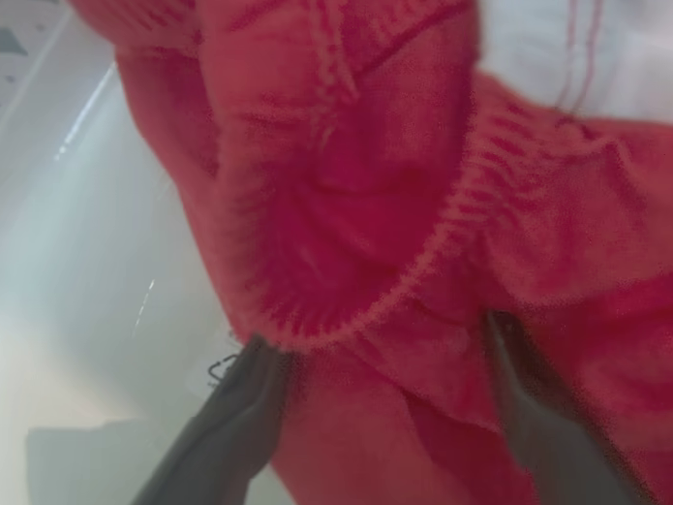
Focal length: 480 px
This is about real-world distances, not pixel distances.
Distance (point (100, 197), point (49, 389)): 1.9 inches
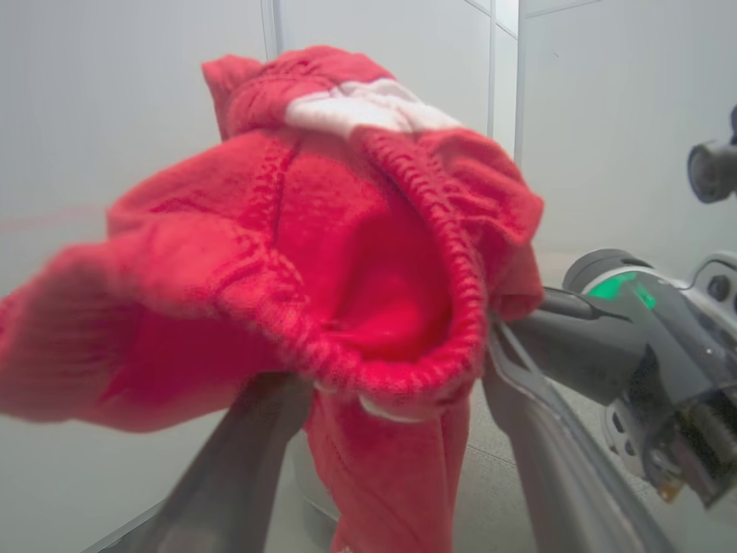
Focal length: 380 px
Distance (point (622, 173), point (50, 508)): 58.0 inches
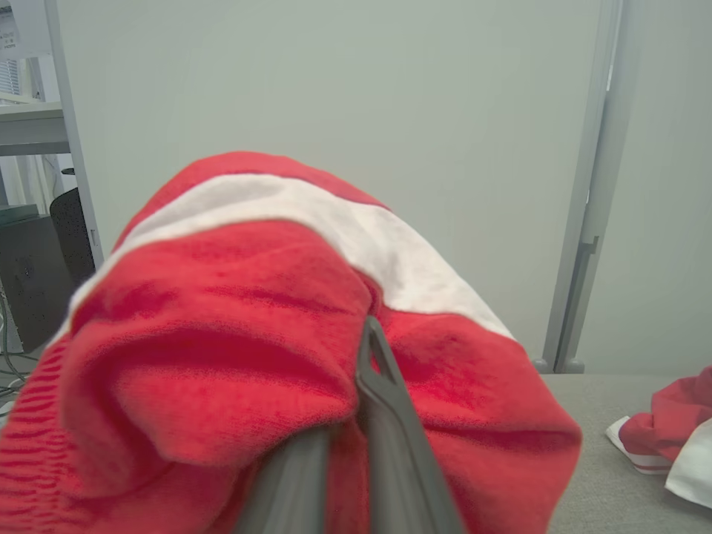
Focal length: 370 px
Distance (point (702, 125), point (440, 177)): 17.6 inches
